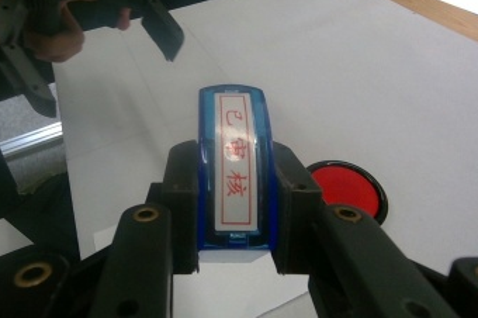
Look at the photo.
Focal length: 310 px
Input: How wide must the gripper open to fit around the blue self-inking stamp seen at (x=236, y=173) (inches)?
Output: about 0.8 inches
Input: From where this photo was taken, how far away is the blue self-inking stamp seen at (x=236, y=173) (inches)?
Output: about 3.5 inches
